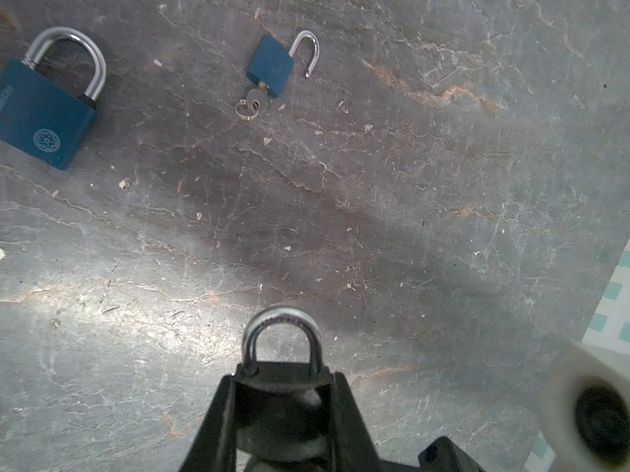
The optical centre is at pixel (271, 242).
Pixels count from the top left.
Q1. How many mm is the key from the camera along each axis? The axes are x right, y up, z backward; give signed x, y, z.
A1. (-16, 83, -179)

